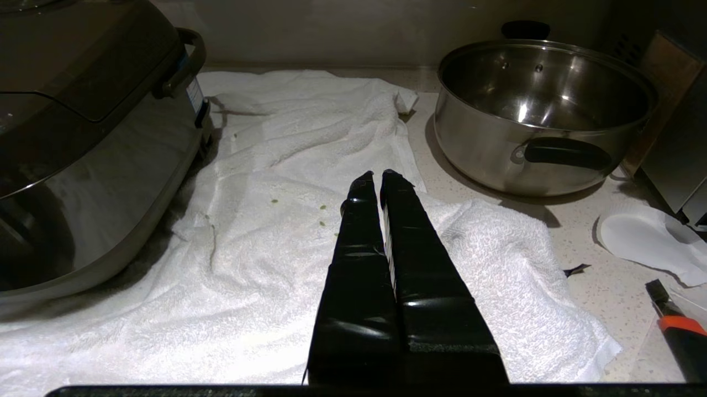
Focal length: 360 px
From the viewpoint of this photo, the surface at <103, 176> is 0.294 meters away.
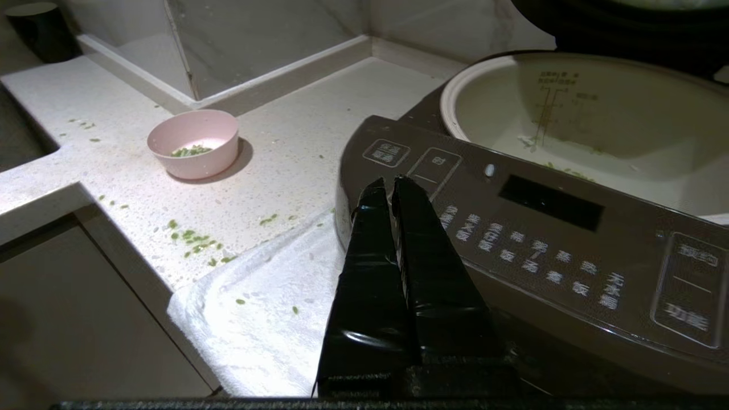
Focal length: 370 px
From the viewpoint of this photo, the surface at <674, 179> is 0.338 meters away.
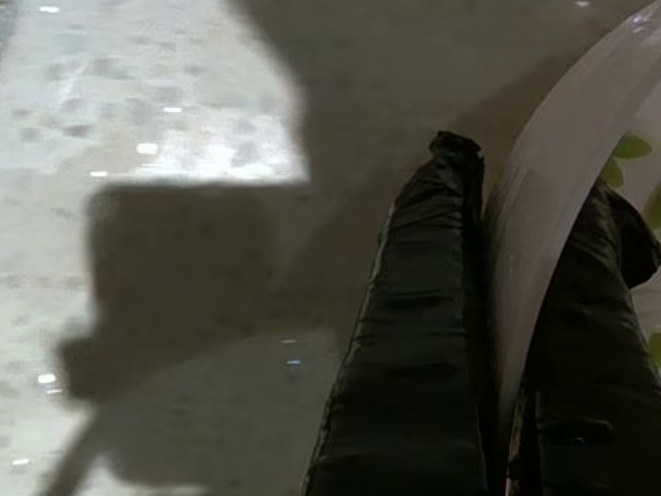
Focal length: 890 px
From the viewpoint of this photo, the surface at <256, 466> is 0.178 meters away.
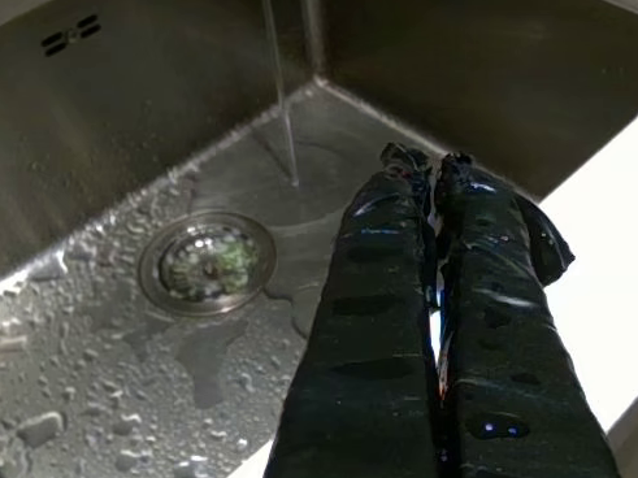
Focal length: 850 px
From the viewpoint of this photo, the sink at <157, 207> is 0.769 meters away.
